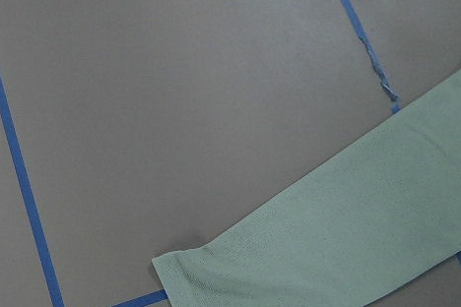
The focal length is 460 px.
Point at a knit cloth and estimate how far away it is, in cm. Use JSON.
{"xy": [394, 205], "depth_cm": 47.6}
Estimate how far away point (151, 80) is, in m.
0.488
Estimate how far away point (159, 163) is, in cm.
46.8
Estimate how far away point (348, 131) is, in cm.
49.1
